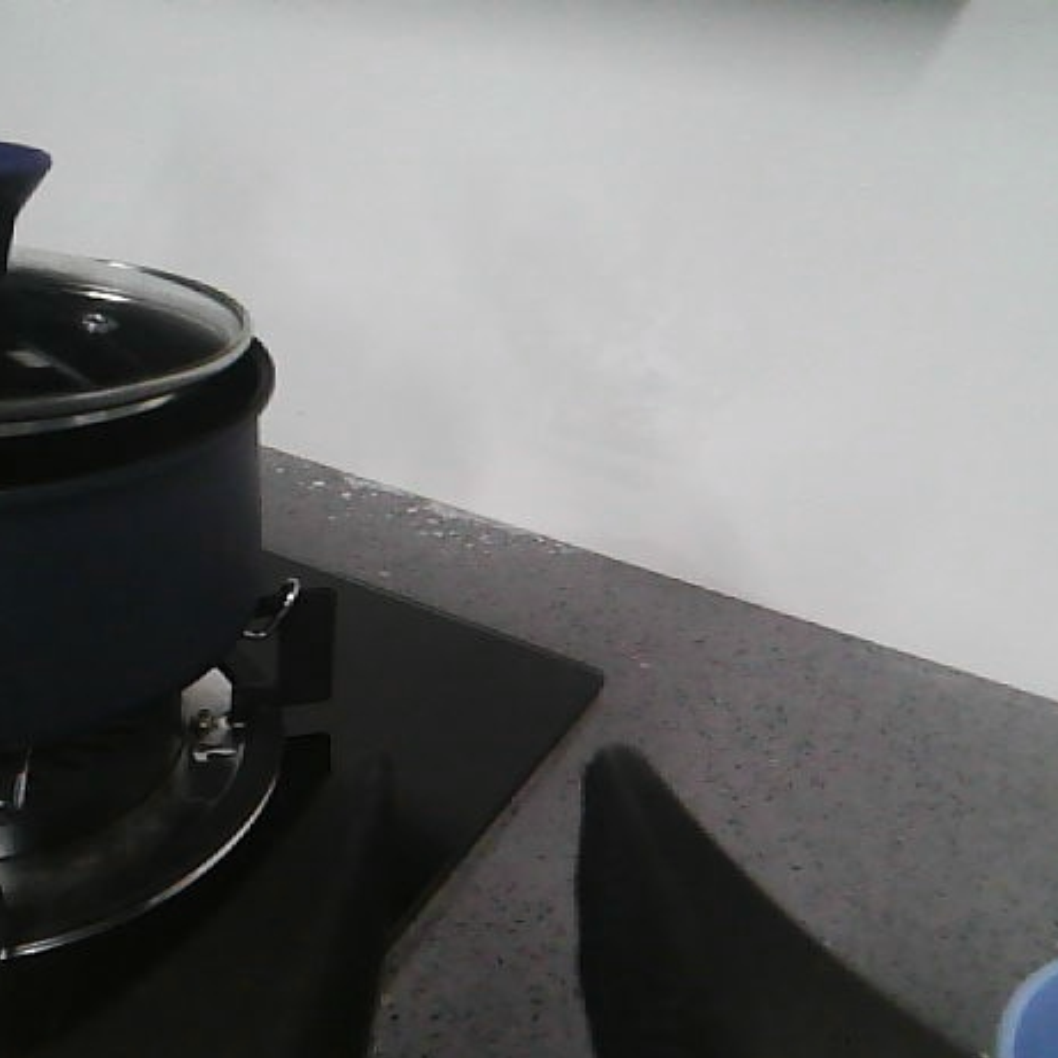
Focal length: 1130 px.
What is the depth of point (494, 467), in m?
0.584
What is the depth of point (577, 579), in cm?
54.7
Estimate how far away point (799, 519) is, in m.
0.515
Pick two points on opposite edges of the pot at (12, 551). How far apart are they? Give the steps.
Real span ≈ 14.8 cm
Edge pixels: (16, 258), (16, 747)
Apparent span = 747 - 258 = 489 px
